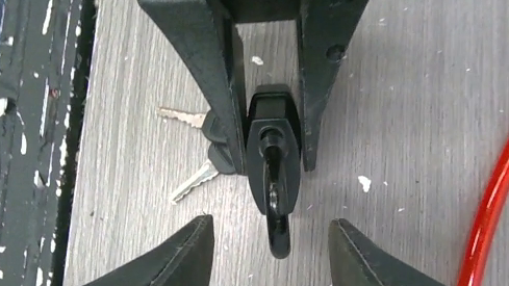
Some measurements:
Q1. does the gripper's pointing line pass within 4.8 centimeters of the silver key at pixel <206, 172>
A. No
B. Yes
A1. A.

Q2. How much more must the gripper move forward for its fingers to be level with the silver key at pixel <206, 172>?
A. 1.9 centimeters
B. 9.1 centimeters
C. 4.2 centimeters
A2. B.

